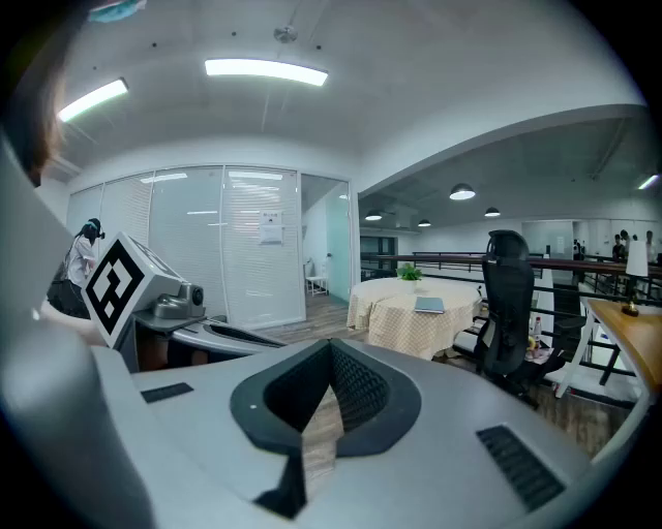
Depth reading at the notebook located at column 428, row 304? 0.76m
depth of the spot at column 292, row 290 2.30m
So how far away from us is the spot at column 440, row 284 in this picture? 1.17m
